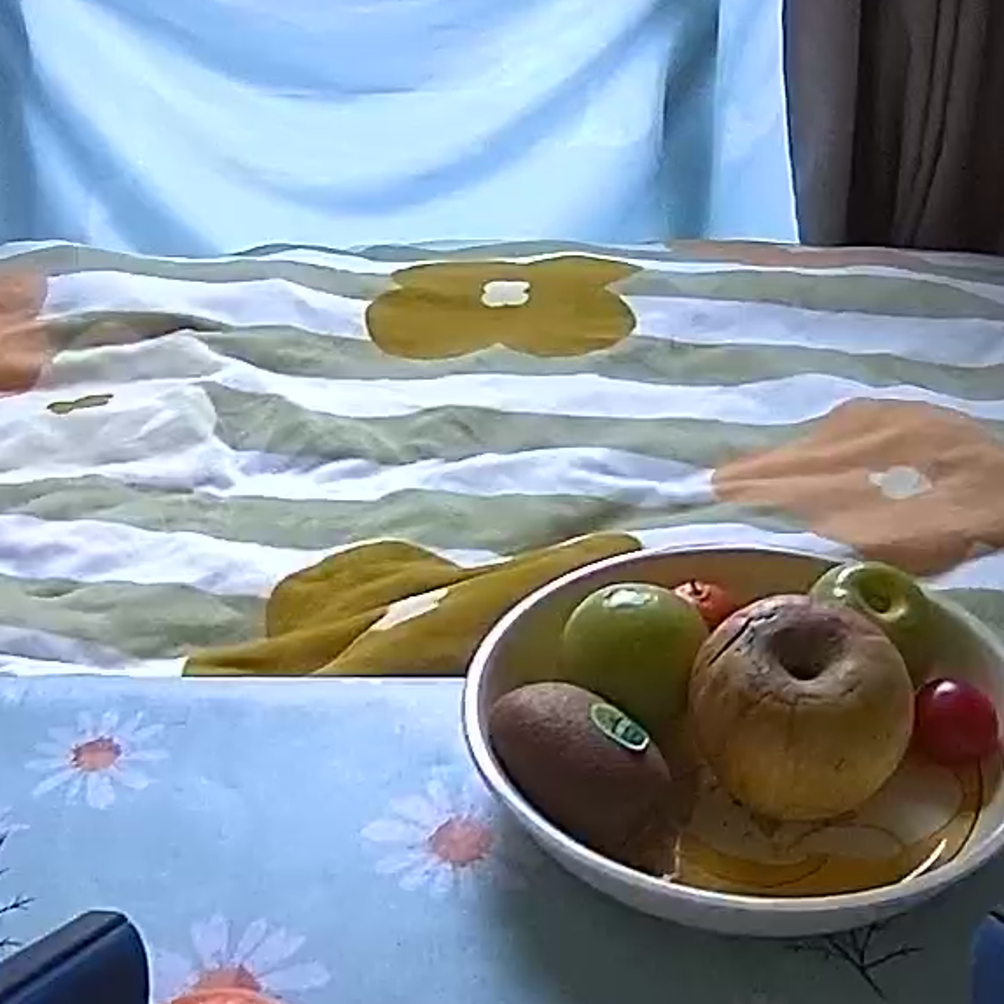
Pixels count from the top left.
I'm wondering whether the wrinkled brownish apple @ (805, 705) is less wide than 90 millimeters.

Yes

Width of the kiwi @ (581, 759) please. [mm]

Looks like 40 millimeters.

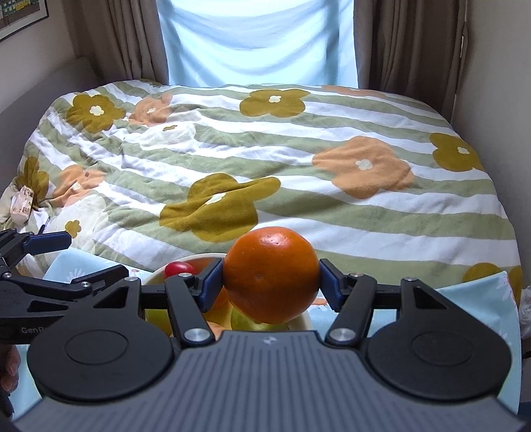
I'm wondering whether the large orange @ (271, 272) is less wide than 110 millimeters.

Yes

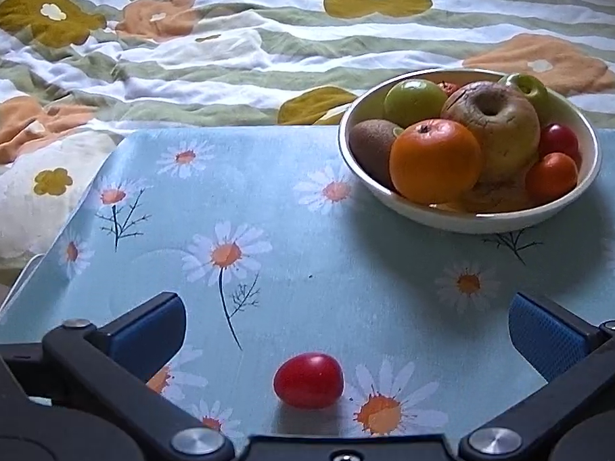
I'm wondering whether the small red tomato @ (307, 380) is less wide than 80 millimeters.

Yes

